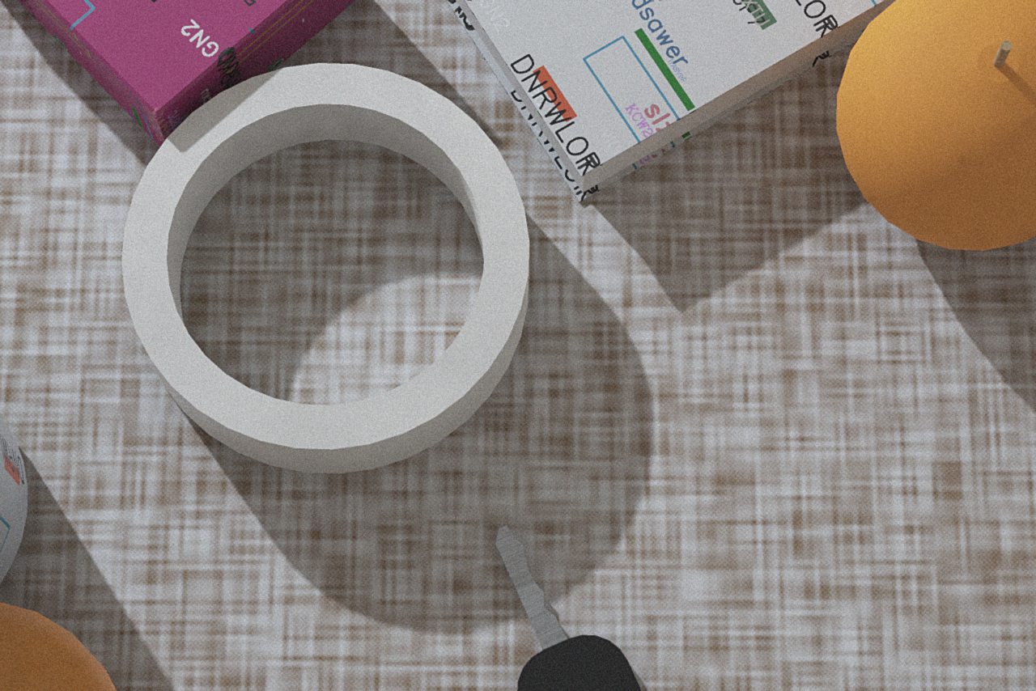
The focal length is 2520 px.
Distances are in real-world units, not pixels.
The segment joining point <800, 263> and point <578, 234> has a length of 5.6 cm.
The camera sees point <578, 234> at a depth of 62.9 cm.
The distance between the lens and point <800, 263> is 62.7 cm.
